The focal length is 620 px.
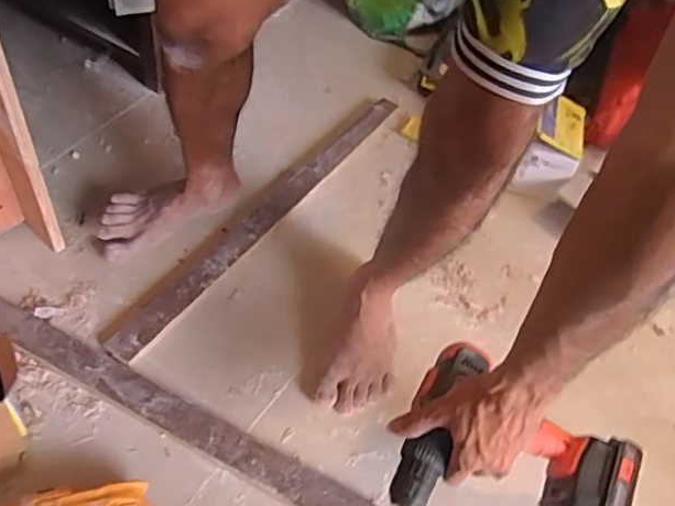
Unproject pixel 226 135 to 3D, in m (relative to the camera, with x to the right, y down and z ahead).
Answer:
(-0.152, -0.154, 0.821)

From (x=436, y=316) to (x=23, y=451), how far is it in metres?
0.624

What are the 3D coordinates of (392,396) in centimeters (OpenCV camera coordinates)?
(7.2, 20.4, 87.9)

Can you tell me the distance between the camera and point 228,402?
0.831m

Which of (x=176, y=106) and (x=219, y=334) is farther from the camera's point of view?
(x=219, y=334)

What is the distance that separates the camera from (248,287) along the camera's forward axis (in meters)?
0.975

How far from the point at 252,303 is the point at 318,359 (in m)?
0.142

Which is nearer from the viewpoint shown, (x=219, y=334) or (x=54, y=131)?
(x=219, y=334)

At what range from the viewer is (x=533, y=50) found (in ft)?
1.616

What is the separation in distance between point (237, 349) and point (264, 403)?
0.326ft

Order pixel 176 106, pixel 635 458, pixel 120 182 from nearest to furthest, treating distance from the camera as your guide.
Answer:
pixel 635 458
pixel 176 106
pixel 120 182

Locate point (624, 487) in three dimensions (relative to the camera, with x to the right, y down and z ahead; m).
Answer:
(0.282, 0.238, 0.654)

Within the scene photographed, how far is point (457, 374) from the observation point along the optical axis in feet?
2.177

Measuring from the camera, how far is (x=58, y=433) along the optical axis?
30.25 inches

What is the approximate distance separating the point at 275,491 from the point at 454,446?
0.258 meters

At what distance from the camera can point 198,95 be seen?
0.712 m

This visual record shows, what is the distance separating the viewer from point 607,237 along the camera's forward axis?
428 millimetres

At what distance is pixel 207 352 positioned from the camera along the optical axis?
0.884 m

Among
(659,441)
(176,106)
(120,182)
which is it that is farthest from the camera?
(120,182)

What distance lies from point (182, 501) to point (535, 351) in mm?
472

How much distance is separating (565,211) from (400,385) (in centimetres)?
44.5

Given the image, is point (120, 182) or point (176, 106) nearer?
point (176, 106)

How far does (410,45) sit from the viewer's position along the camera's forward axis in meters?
1.448
